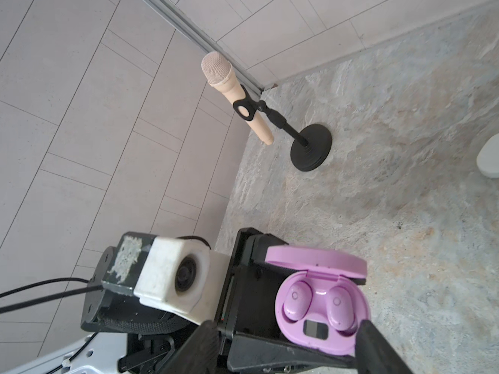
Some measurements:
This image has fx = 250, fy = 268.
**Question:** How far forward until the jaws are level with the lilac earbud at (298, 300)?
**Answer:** It's 4 cm.

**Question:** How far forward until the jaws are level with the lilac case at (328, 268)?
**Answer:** It's 4 cm.

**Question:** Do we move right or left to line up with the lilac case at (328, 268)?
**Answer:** For the lilac case at (328, 268), it's right.

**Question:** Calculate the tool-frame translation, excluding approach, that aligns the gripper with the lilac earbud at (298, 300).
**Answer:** You'd move 1 cm to the right and 3 cm down.

